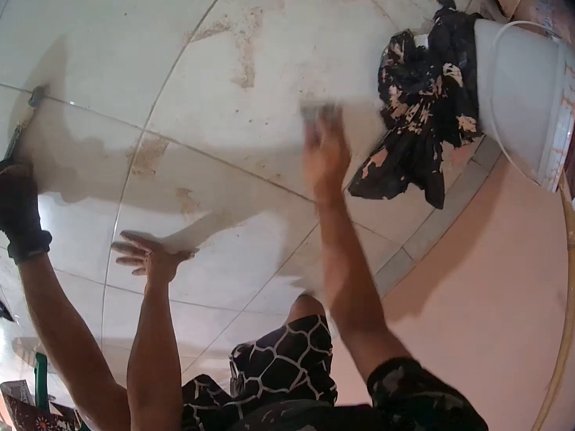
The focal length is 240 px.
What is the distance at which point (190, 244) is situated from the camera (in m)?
0.46

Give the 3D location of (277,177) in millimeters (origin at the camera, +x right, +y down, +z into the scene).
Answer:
(-19, -70, 438)

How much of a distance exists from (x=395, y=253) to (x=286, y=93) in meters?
0.64

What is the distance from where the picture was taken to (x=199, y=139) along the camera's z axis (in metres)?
0.35

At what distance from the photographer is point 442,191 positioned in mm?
496

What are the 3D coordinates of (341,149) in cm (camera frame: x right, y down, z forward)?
(8.1, -9.7, 34.2)

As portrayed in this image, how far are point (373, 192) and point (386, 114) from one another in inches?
7.33

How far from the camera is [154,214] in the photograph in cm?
39.5

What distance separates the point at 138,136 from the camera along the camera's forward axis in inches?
11.99

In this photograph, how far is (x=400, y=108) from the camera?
1.406 ft

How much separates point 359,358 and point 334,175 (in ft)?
0.84

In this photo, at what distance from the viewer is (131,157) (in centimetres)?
31.9

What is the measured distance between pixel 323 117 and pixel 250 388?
548 millimetres

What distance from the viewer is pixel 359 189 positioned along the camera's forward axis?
521mm

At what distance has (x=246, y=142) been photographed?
380mm

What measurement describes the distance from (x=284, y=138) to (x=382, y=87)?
214 millimetres

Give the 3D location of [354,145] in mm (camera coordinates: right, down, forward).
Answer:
(135, -139, 457)
